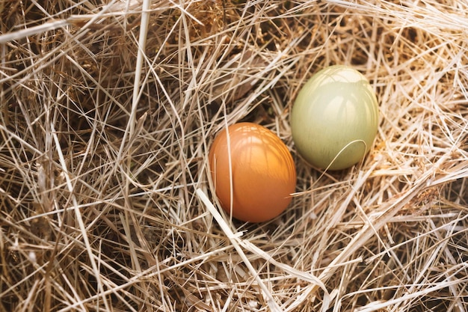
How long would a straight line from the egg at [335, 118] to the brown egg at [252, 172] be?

0.050 metres.

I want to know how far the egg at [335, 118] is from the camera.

0.338 metres.

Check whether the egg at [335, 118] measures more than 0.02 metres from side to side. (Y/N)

Y.

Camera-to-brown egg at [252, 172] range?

0.332 metres.

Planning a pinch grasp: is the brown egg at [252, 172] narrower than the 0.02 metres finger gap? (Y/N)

N.

